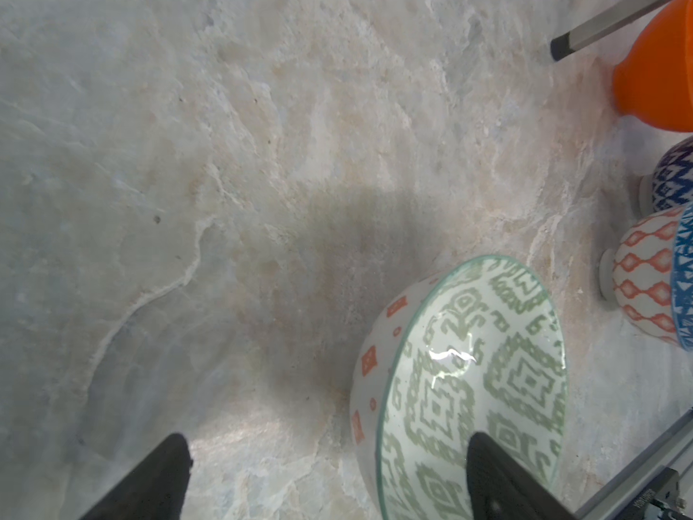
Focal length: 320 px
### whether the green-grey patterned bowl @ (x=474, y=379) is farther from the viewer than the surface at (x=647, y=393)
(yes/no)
no

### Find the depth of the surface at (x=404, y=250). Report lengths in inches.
7.1 inches

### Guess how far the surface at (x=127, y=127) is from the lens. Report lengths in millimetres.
108 millimetres

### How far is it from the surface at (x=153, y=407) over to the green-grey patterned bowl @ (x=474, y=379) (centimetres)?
15.1 centimetres

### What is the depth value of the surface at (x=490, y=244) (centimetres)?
22.4 centimetres

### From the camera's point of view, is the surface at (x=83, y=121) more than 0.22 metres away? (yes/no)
no

